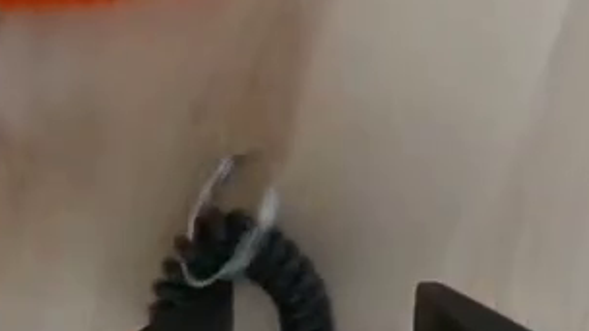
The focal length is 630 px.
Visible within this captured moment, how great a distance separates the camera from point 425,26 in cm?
10.9

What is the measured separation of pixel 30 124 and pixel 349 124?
0.055 metres

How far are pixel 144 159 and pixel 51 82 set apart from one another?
0.020 metres

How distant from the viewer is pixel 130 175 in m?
0.109

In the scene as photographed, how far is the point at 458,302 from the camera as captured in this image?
0.313 ft

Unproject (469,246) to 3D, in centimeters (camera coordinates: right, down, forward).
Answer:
(3.3, 1.5, 11.8)

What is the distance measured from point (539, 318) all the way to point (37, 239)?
0.316 feet

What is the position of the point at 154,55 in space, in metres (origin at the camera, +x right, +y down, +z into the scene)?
(-0.024, -0.018, 0.106)

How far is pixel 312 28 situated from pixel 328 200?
0.099 feet

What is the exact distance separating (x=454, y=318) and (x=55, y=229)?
0.069 m

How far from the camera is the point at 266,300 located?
0.116 metres

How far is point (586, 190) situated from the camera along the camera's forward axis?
0.389 feet

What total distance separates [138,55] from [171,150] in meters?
0.017

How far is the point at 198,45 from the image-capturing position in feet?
0.348

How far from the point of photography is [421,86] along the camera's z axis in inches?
4.38

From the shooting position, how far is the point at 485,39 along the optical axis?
111mm

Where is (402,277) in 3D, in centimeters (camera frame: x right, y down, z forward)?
(2.0, 2.1, 11.8)

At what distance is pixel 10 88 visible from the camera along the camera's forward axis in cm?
10.4
